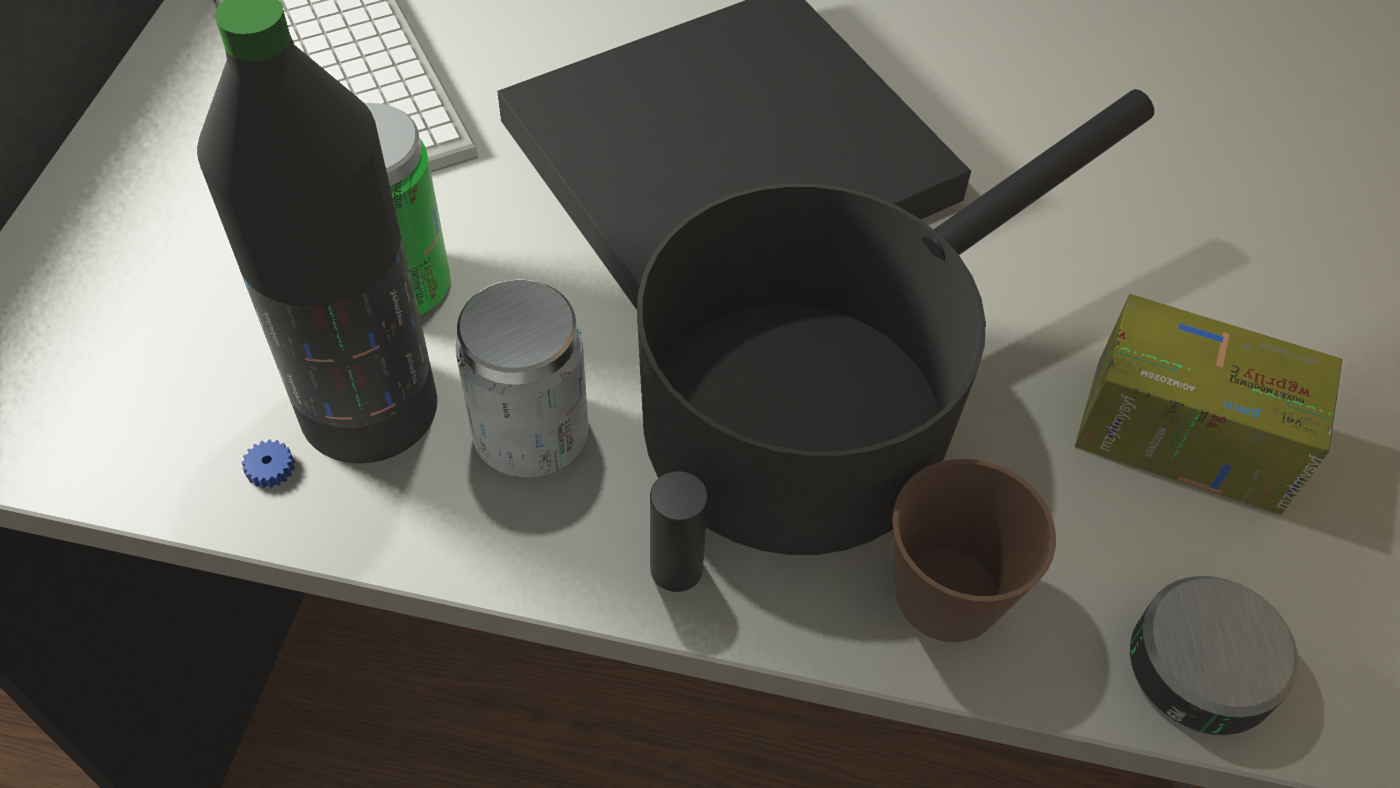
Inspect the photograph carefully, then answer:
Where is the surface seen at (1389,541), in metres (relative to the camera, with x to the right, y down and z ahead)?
(0.424, 0.091, 0.820)

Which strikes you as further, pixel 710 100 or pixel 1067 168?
pixel 710 100

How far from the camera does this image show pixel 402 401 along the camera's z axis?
801 mm

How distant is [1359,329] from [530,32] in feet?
2.153

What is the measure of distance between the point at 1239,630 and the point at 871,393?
0.262 metres

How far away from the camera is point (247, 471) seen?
32.04 inches

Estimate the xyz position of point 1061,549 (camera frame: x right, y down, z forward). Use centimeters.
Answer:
(21.9, 9.4, 81.0)

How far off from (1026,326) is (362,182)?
46.6 centimetres

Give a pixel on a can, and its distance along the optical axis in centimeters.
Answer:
(1213, 655), 73.4 centimeters

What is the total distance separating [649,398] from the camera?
0.775 metres

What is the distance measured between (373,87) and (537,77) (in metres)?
0.125

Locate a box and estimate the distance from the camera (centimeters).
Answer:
[720,127], 96.8 centimeters

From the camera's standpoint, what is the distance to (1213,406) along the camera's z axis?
2.573 feet

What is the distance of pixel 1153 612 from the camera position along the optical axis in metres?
0.749

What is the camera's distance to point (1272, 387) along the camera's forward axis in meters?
0.794

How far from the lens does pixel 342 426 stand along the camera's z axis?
0.797 m

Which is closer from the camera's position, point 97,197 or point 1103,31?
point 97,197

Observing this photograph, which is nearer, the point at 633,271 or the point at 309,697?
the point at 633,271

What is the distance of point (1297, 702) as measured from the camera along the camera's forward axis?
0.757 m
